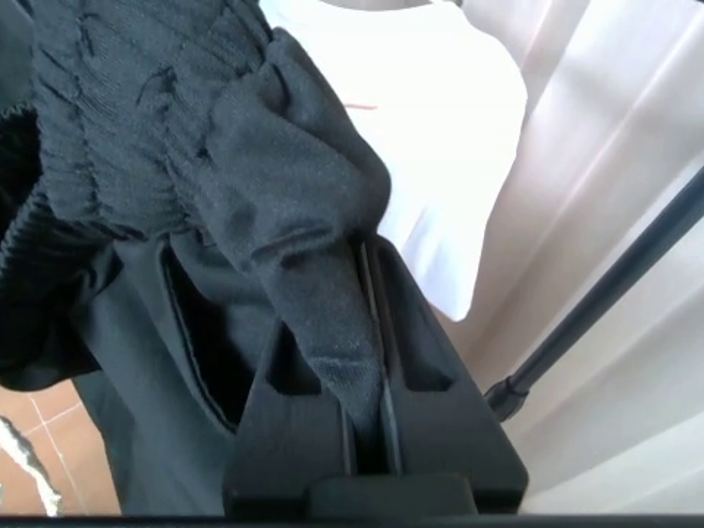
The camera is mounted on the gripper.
Prompt: Which is nearer to us in this shot, the point at (426,154) or the point at (609,497)?
Response: The point at (426,154) is nearer the lens.

Prompt: Calculate the distance from the point at (609,497) to the point at (543,502). Give it in millimeters. A rough figure will do.
Response: 183 mm

Prompt: How far is the point at (443,91) from where the picture was taken in millimeters? A rough figure will do.
Response: The camera is 494 mm from the point at (443,91).

Prompt: how far away is the point at (443,91) from the point at (643,207)
Give it in millimeters. A rough figure will do.
Response: Estimated: 363 mm.

Prompt: Using depth, how far is the point at (85,467) from the point at (426,154) in millimeters? A rough figure will do.
Response: Approximately 1096 mm.

Prompt: Give me the range from the camera to the point at (85,467). Give it in millimeters. A rough figure will do.
Response: Roughly 1085 mm from the viewpoint.

